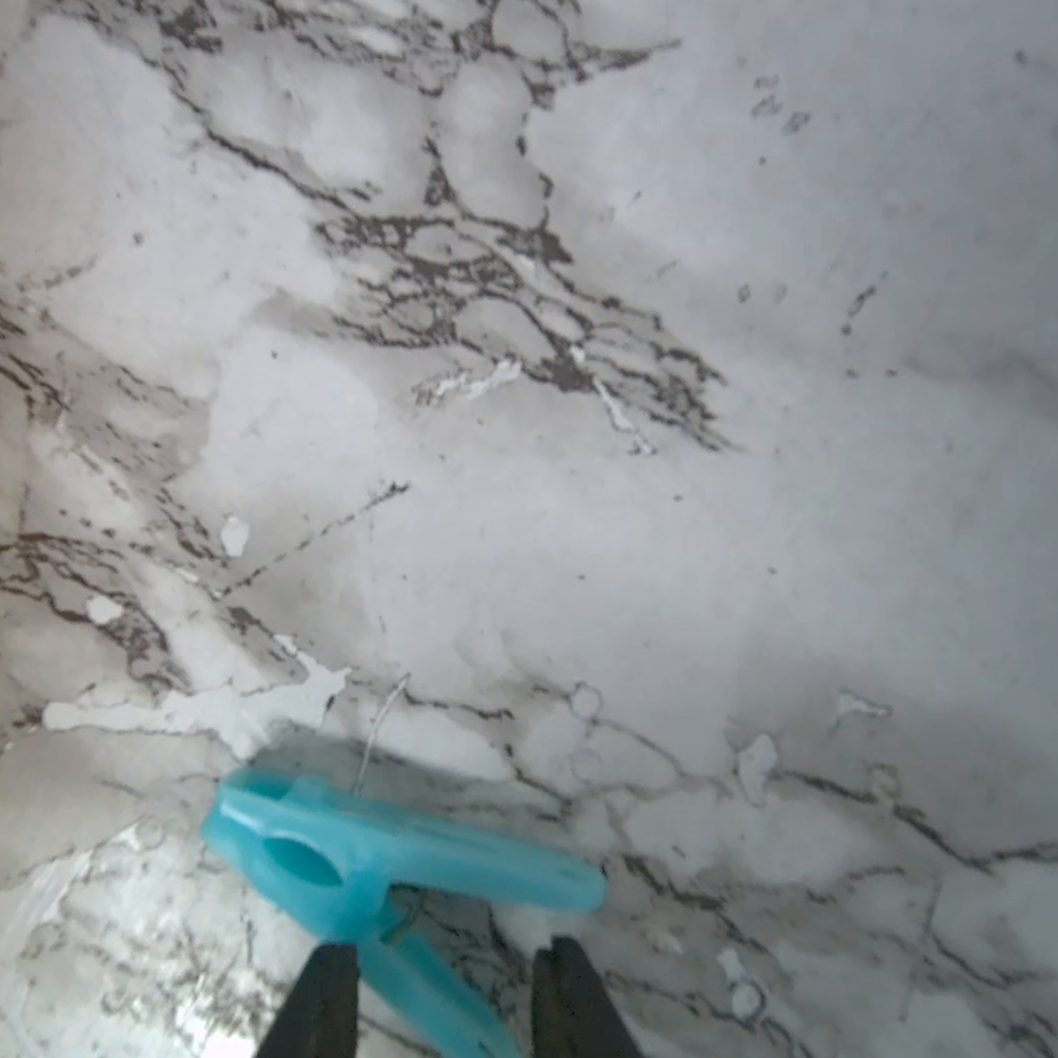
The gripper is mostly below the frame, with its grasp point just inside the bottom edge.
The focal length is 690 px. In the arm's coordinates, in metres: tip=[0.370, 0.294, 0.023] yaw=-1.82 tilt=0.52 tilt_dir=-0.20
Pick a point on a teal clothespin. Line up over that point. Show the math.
Teal clothespin: pixel (339, 850)
Going straight down, the gripper lands at: (453, 958)
Offset right in the image ≈ -0.016 m
Offset up in the image ≈ 0.017 m
Image right, in the arm's axes = (cos(yaw), sin(yaw)) = (cos(-1.82), sin(-1.82)) = (-0.247, -0.969)
Image up, in the arm's axes = (-sin(yaw), cos(yaw)) = (0.969, -0.247)
Move = offset right · image right + offset up · image up = -0.016 · (-0.247, -0.969) + 0.017 · (0.969, -0.247) = (0.020, 0.011) m
New position = tip + move = (0.370, 0.294) + (0.020, 0.011) = (0.390, 0.305) m
Distance to move = √(0.020² + 0.011²) = 0.023 m
Already lined up (within 0.02 m)? 0.023 ≥ 0.02, so no
